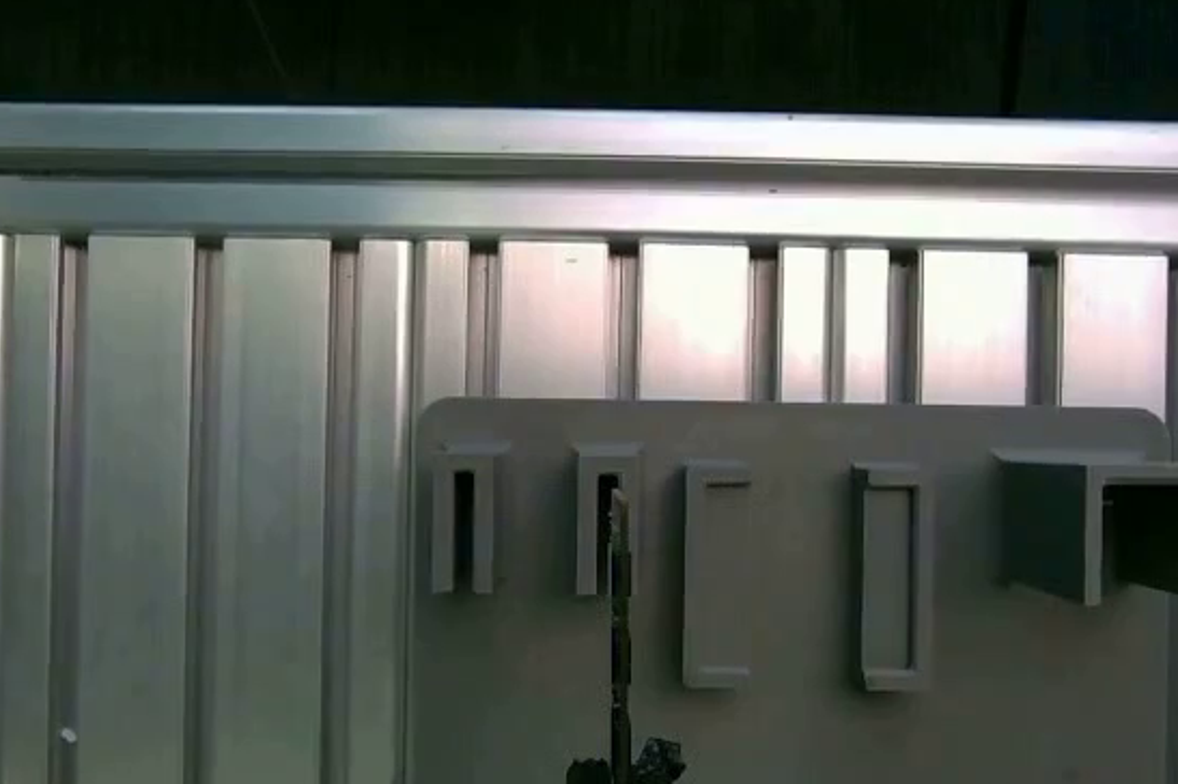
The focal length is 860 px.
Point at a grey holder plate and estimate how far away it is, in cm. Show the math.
Pixel: (856, 679)
Opposite edges: (413, 654), (1166, 674)
Span in pixels = √((1166 - 413)² + (674 - 654)²) = 753 px
True span ≈ 20.8 cm
Distance from the camera = focal length · true span / span in pixels = 860 · 20.8 / 753 = 23.8 cm
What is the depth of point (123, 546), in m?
0.240
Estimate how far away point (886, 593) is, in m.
0.224
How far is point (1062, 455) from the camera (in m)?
0.233
